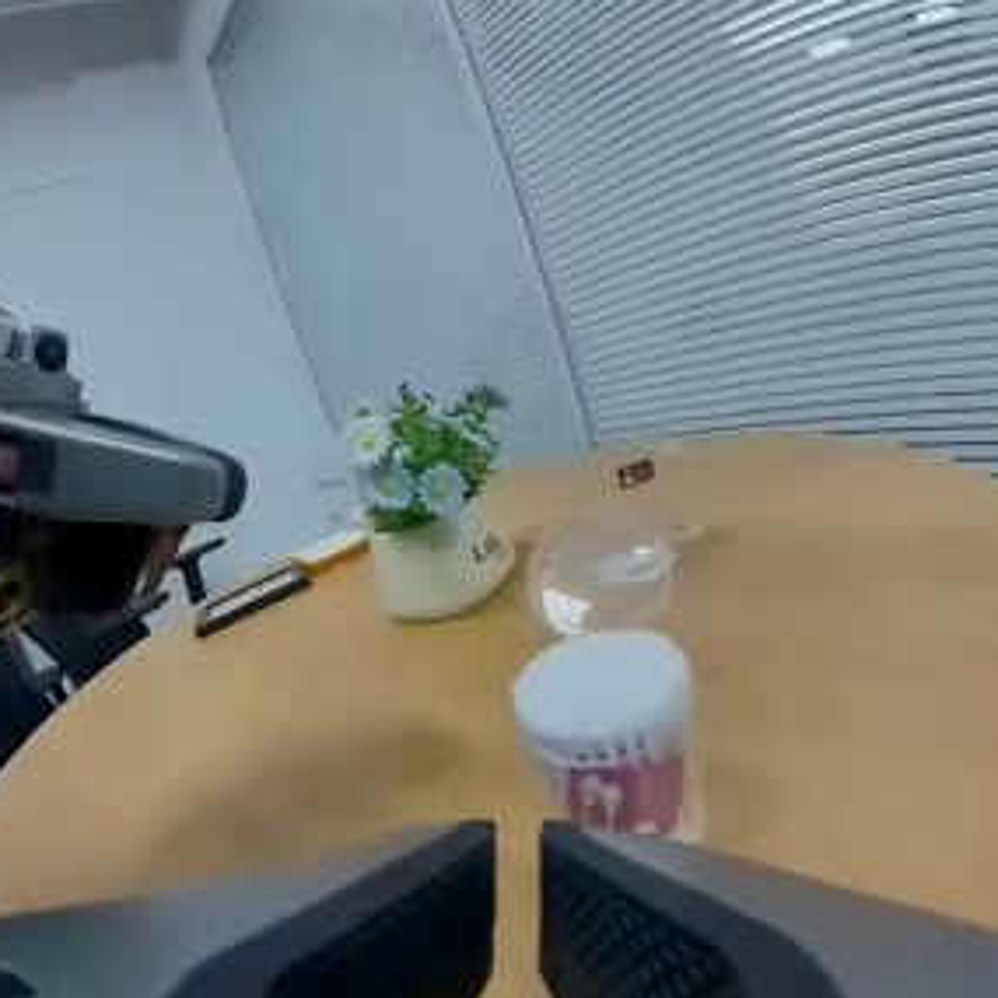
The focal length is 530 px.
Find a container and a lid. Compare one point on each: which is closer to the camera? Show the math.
Container: pixel (607, 726), depth ≈ 14.4 cm
Lid: pixel (607, 583), depth ≈ 39.7 cm
Comparison: 14.4 < 39.7
Answer: container
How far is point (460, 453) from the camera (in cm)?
39.6
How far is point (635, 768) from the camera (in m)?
0.15
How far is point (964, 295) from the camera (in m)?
0.49
